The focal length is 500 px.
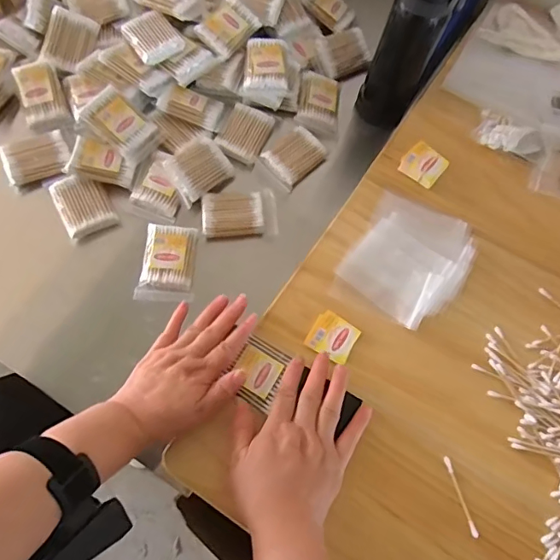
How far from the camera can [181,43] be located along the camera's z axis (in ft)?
2.063

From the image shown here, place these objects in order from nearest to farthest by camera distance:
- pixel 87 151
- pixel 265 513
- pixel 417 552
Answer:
pixel 265 513 → pixel 417 552 → pixel 87 151

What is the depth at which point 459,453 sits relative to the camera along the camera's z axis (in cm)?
48.7

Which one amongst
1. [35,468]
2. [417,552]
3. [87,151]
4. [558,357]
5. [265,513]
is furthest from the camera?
[87,151]

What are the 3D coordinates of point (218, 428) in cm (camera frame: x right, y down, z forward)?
(-5.8, 14.1, 47.4)

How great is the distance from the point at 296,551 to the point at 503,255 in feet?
1.271

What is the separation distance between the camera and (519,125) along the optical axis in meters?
0.601

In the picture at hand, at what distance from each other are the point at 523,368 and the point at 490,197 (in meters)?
0.203

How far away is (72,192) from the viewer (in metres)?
0.592

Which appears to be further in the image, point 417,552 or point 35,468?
point 417,552

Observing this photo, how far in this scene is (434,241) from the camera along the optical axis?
0.559 metres

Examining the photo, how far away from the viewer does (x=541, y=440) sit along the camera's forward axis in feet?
1.614

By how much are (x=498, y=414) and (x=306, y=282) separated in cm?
23.8

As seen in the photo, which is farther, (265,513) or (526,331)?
(526,331)

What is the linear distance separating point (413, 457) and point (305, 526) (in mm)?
144

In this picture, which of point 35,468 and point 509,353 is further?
point 509,353

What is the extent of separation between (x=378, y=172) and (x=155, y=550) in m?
0.746

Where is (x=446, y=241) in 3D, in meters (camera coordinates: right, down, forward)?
(0.187, -0.044, 0.560)

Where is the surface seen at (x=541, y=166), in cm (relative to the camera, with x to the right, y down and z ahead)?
(31.5, -13.7, 59.8)

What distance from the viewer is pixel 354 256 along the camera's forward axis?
0.551 metres

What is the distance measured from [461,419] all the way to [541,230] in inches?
9.89

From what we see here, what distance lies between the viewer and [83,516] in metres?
0.375

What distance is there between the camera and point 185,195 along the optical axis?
1.961 feet
